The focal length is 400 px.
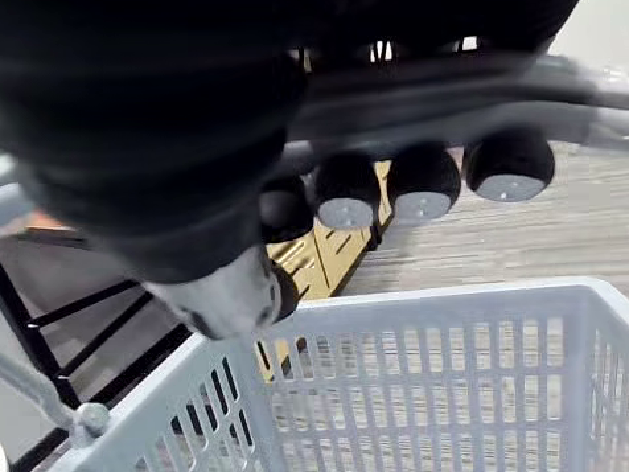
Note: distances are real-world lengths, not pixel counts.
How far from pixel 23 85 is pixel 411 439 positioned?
30.5cm

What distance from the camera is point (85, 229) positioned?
6.5 cm

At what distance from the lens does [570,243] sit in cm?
136.8

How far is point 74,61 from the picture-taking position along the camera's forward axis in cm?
4.5

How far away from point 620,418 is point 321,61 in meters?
0.232

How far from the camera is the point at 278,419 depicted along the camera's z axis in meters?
0.301

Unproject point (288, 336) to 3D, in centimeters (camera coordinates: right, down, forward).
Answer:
(-1.8, 7.1, 28.8)

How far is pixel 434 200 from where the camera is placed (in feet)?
0.290

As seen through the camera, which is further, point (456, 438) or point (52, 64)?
point (456, 438)

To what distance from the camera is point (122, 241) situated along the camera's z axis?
0.219 ft

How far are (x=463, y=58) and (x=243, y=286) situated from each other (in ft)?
0.212

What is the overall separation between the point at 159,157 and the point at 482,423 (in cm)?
28.8

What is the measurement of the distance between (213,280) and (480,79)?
0.065 m

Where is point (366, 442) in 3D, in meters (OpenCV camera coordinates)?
(0.039, 0.150, 0.295)

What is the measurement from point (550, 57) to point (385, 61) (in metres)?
0.033

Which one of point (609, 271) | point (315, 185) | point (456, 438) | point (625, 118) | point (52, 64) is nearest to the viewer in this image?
point (52, 64)

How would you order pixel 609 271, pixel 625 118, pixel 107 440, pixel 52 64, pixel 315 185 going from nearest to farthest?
pixel 52 64 → pixel 625 118 → pixel 315 185 → pixel 107 440 → pixel 609 271

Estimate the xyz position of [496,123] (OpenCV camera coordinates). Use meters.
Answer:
(0.038, -0.023, 0.079)

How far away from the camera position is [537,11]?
7.1 cm

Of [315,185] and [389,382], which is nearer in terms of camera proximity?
[315,185]

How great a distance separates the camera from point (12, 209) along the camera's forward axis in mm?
87

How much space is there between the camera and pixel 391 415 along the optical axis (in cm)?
28.6

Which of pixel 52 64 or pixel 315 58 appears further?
pixel 315 58
